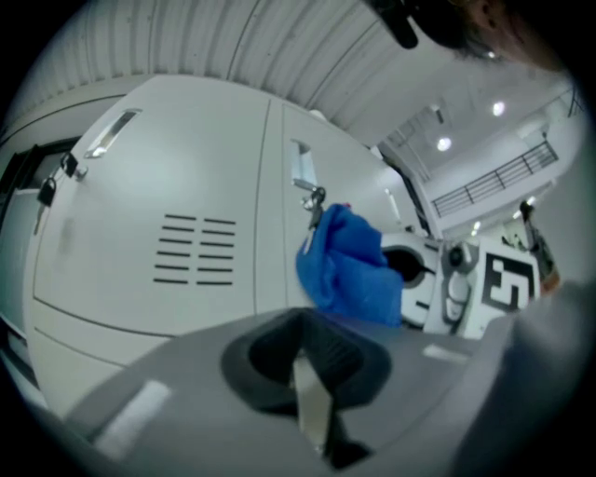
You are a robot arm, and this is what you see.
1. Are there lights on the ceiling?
Yes, there are.
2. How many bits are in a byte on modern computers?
Eight bits.
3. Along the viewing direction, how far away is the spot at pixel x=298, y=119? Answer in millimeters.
252
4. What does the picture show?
A fisheye view of pale metal cabinets with keys in their locks, a bright blue cloth and a black-and-white marker, in a room with a corrugated surface and ceiling lights.
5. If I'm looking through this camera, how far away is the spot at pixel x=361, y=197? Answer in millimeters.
260
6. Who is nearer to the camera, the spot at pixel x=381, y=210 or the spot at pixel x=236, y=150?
spot at pixel x=236, y=150
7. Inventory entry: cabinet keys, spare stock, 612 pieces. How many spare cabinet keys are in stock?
There are 612 pieces in stock.
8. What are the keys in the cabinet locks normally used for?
They are used to lock and unlock the cabinet doors.
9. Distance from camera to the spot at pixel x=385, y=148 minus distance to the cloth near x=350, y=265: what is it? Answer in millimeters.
3117
